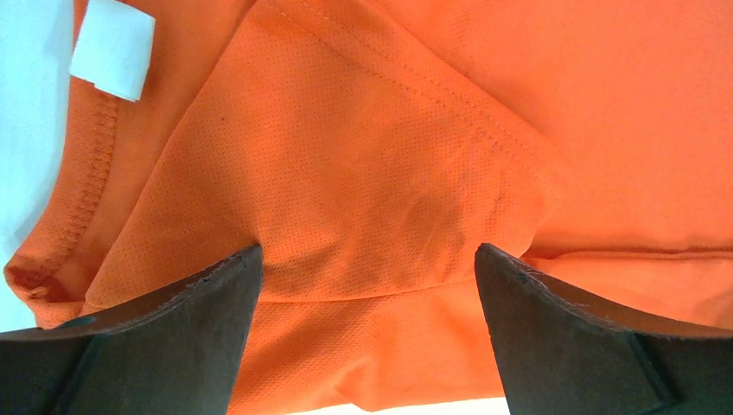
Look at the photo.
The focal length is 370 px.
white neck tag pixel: <112, 47>
